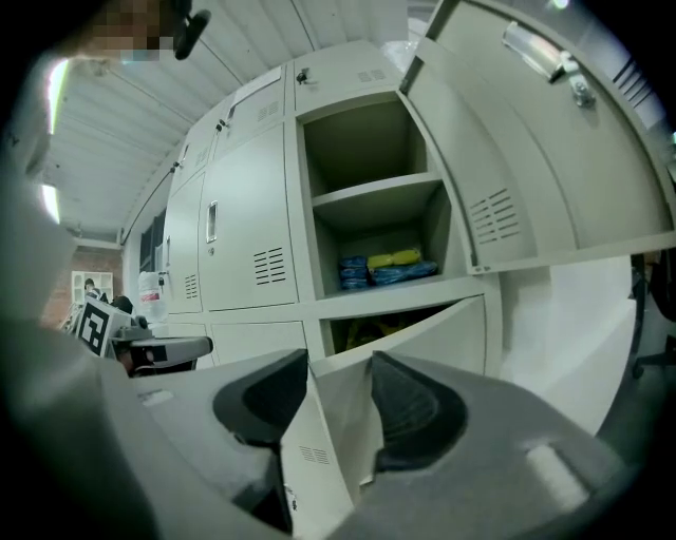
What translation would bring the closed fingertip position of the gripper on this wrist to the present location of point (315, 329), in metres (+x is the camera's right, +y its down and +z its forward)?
(-0.032, 0.046, 0.148)

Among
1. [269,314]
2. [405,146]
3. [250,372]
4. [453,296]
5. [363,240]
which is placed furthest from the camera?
[363,240]

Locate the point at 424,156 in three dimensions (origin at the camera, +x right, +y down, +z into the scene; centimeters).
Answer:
(22.9, -30.6, 34.3)

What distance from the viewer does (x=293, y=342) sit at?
263mm

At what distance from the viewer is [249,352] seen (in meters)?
0.29

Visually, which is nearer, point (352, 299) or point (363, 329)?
point (352, 299)

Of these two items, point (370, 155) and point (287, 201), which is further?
point (370, 155)

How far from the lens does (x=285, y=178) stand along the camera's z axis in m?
0.28

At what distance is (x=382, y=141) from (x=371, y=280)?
0.45 m

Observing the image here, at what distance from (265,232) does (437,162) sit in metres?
0.34

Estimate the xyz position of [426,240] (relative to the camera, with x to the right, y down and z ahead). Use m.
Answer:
(0.309, -0.104, 0.518)

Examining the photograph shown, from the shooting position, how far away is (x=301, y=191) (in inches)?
10.72

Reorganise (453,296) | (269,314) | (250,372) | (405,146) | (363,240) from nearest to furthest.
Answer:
(250,372) < (453,296) < (269,314) < (405,146) < (363,240)

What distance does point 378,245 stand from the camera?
24.83 inches

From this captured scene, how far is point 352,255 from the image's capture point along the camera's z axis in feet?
2.15

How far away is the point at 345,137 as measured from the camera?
0.38 m

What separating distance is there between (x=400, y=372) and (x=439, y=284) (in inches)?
7.42

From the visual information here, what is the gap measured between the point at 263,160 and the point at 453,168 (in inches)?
15.08

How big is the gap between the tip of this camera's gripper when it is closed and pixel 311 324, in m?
0.16

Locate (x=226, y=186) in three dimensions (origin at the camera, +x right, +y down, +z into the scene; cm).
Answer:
(-28.4, -21.4, 32.6)

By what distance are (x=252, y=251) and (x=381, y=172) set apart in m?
0.59

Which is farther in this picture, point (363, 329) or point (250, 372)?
point (363, 329)

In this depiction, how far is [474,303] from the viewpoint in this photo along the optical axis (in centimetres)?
18.1

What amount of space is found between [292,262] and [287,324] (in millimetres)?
111

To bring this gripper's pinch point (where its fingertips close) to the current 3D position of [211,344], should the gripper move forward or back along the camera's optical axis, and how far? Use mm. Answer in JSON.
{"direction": "forward", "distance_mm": 64}

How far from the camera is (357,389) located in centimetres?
9.8

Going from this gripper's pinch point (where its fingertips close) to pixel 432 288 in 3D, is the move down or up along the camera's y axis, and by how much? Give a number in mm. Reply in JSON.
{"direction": "up", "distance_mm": 26}
